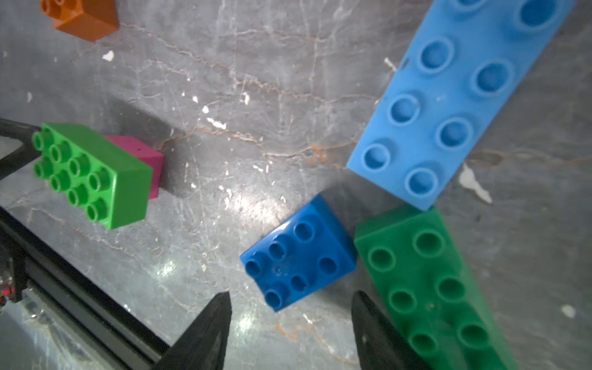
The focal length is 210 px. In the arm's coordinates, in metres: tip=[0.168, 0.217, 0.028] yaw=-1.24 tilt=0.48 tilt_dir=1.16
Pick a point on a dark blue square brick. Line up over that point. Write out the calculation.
Dark blue square brick: pixel (299, 252)
Going straight down, the gripper lands at: (293, 299)
Error right in the picture ≈ 0.002 m
Error up in the picture ≈ 0.022 m
Picture right, in the arm's axes = (cos(yaw), sin(yaw)) = (cos(-1.24), sin(-1.24)) = (0.325, -0.946)
Picture up, in the arm's axes = (-sin(yaw), cos(yaw)) = (0.946, 0.325)
Move = error right × picture right + error up × picture up = 0.002 × (0.325, -0.946) + 0.022 × (0.946, 0.325) = (0.021, 0.005) m
Target = tip + move = (0.168, 0.217) + (0.021, 0.005) = (0.189, 0.222) m
Distance to move = √(0.021² + 0.005²) = 0.022 m
Lined up to begin with (within 0.02 m)? 0.022 ≥ 0.02, so no
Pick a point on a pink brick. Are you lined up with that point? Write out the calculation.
Pink brick: pixel (144, 156)
Going straight down, the gripper lands at: (293, 299)
Error right in the picture ≈ -0.100 m
Error up in the picture ≈ 0.061 m
Picture right, in the arm's axes = (cos(yaw), sin(yaw)) = (cos(-1.24), sin(-1.24)) = (0.325, -0.946)
Picture up, in the arm's axes = (-sin(yaw), cos(yaw)) = (0.946, 0.325)
Move = error right × picture right + error up × picture up = -0.100 × (0.325, -0.946) + 0.061 × (0.946, 0.325) = (0.025, 0.114) m
Target = tip + move = (0.168, 0.217) + (0.025, 0.114) = (0.193, 0.331) m
Distance to move = √(0.025² + 0.114²) = 0.117 m
Lined up (within 0.02 m)? 0.117 ≥ 0.02, so no
